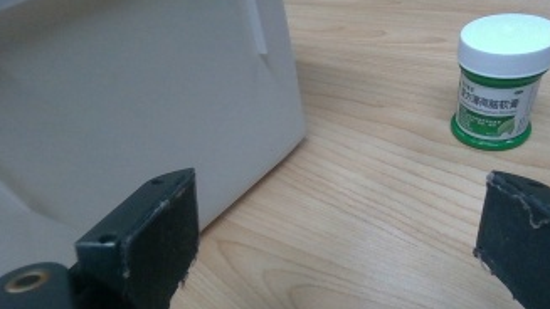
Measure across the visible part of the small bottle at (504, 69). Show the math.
Real size ≈ 6.4 cm
Edges: (492, 148), (514, 14)
Size in pixels = √((514 - 492)² + (148 - 14)²) = 136 px
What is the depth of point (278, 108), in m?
0.189
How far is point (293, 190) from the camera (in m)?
0.193
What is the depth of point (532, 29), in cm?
16.1
